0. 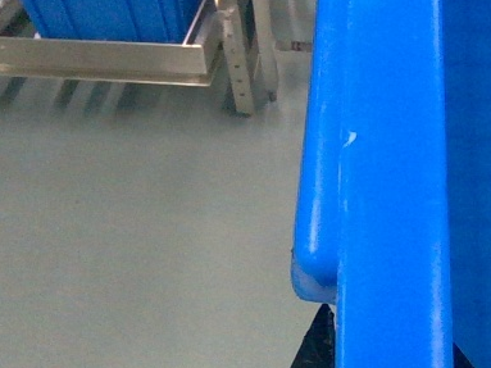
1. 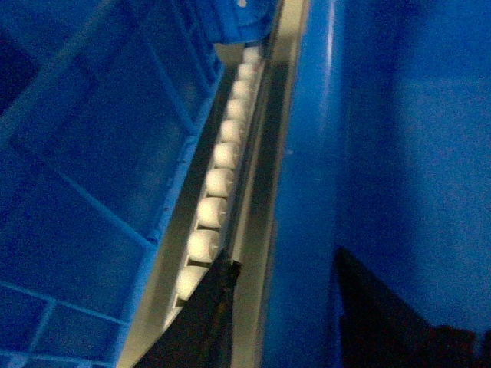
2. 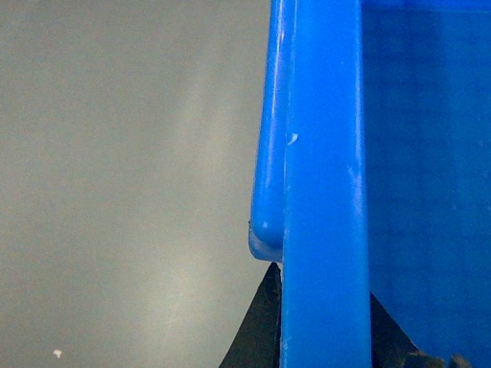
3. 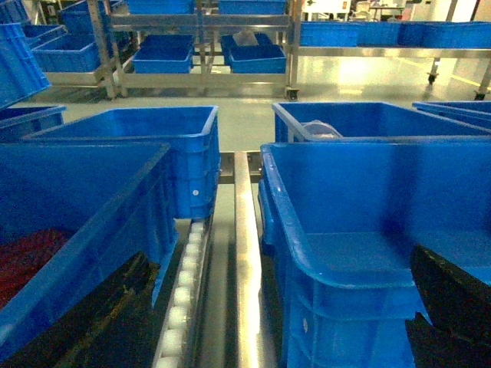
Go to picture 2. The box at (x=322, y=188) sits 6.6 centimeters from the camera.
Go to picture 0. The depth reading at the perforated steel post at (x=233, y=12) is 119.1 centimeters.
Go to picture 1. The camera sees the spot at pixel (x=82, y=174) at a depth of 19.3 centimeters.
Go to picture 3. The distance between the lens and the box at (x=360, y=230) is 54.3 centimeters.
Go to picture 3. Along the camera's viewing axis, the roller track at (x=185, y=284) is 44.1 centimeters out.
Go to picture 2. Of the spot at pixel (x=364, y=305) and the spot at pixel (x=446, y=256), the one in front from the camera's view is the spot at pixel (x=364, y=305).
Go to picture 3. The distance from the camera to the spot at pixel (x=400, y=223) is 54.1 centimeters.
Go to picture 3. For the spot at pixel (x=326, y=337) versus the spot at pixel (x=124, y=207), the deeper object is the spot at pixel (x=124, y=207).
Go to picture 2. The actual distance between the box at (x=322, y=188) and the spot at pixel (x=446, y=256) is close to 17.8 centimeters.
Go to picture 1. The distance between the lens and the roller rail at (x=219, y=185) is 31.5 centimeters.
